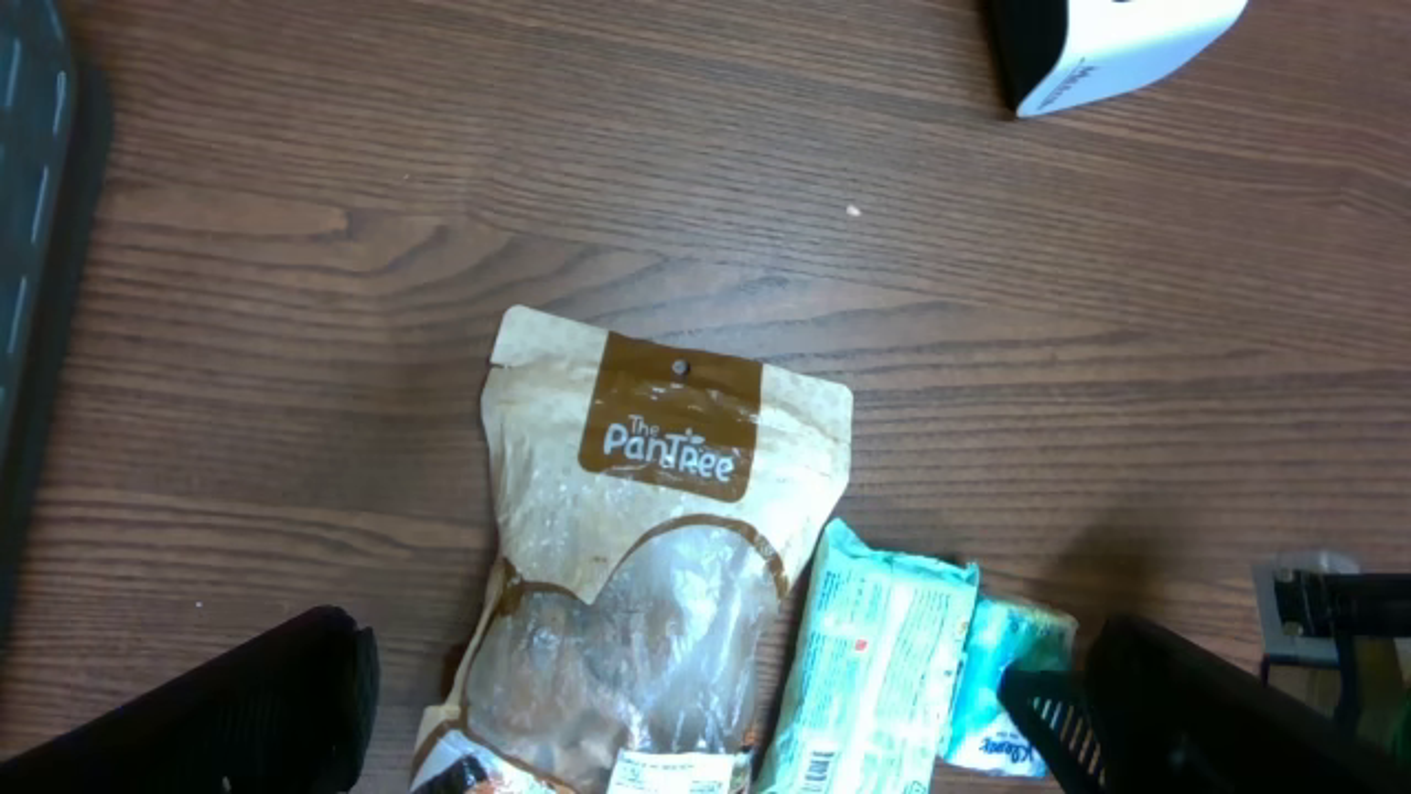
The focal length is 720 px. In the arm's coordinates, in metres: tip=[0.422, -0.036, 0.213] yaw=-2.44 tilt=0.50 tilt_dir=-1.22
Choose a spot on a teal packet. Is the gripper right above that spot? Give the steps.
Teal packet: pixel (869, 691)
Where the gripper would land: (619, 490)
Gap right in the picture ≈ 0.109 m
Gap up in the picture ≈ -0.089 m
Picture right, in the arm's axes = (cos(yaw), sin(yaw)) = (cos(-2.44), sin(-2.44)) = (-0.764, -0.645)
Picture up, in the arm's axes = (-sin(yaw), cos(yaw)) = (0.645, -0.764)
Move = gap right · picture right + gap up · picture up = 0.109 · (-0.764, -0.645) + (-0.089) · (0.645, -0.764) = (-0.141, -0.002) m
Goal = tip + move = (0.422, -0.036) + (-0.141, -0.002) = (0.281, -0.038) m
Length of the move = √((-0.141)² + (-0.002)²) = 0.141 m
Lined up (within 0.02 m)? 0.141 ≥ 0.02, so no
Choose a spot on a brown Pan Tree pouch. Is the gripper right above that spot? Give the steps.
Brown Pan Tree pouch: pixel (673, 451)
Where the gripper would land: (619, 490)
Gap right in the picture ≈ 0.022 m
Gap up in the picture ≈ 0.015 m
Picture right, in the arm's axes = (cos(yaw), sin(yaw)) = (cos(-2.44), sin(-2.44)) = (-0.764, -0.645)
Picture up, in the arm's axes = (-sin(yaw), cos(yaw)) = (0.645, -0.764)
Move = gap right · picture right + gap up · picture up = 0.022 · (-0.764, -0.645) + 0.015 · (0.645, -0.764) = (-0.007, -0.026) m
Goal = tip + move = (0.422, -0.036) + (-0.007, -0.026) = (0.415, -0.062) m
Length of the move = √((-0.007)² + (-0.026)²) = 0.027 m
Lined up (within 0.02 m)? 0.027 ≥ 0.02, so no
